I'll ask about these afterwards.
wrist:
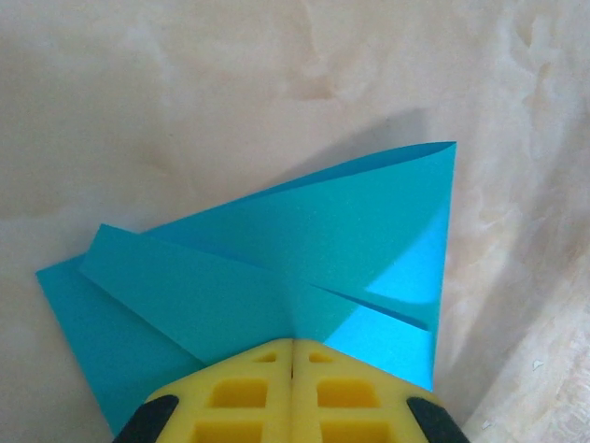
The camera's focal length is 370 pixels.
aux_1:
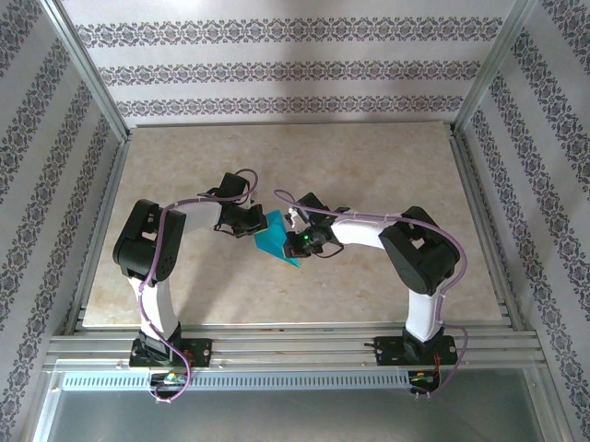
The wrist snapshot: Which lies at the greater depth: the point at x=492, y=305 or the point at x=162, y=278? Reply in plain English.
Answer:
The point at x=492, y=305 is further away.
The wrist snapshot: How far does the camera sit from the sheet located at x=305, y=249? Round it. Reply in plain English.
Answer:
Approximately 0.09 m.
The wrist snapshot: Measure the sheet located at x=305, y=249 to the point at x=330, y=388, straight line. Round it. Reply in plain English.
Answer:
Just about 0.03 m.
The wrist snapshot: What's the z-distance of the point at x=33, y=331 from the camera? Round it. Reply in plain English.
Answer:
The point at x=33, y=331 sits about 0.06 m away.
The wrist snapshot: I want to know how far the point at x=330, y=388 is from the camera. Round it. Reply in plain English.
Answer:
Approximately 0.07 m.
